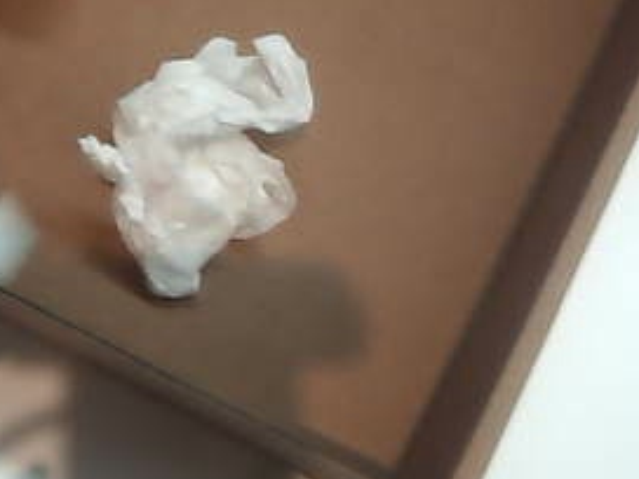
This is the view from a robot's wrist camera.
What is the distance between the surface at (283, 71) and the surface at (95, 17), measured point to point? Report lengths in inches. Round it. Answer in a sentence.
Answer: Measured in 3D, the distance from the surface at (283, 71) to the surface at (95, 17) is 3 in.
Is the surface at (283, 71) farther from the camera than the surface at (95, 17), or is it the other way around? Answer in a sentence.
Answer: Of the surface at (283, 71) and the surface at (95, 17), the more remote from the camera is the surface at (95, 17).
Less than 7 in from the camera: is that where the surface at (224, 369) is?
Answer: no
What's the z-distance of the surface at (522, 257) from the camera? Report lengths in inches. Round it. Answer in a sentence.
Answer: From the viewpoint of this photo, the surface at (522, 257) is 10 in away.
